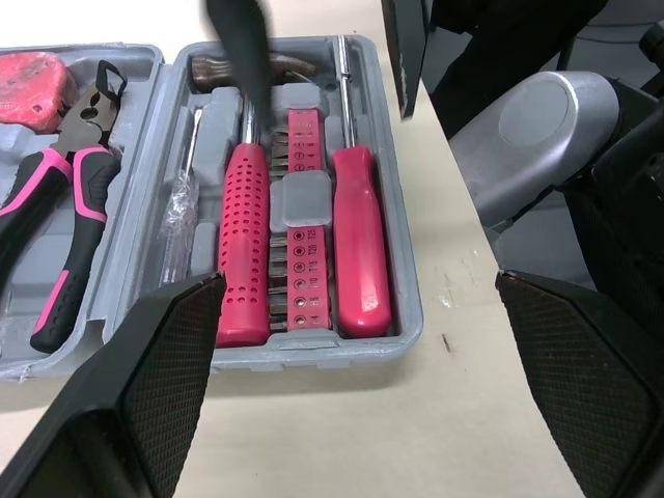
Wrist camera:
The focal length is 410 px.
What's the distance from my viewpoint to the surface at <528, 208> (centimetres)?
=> 35.7 cm
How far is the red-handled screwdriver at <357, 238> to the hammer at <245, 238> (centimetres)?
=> 4.9 cm
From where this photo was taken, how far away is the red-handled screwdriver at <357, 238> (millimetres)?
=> 172 mm
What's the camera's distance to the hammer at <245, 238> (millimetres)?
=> 178 mm
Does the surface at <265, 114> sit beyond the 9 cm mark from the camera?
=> yes
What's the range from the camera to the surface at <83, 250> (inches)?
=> 7.0 in
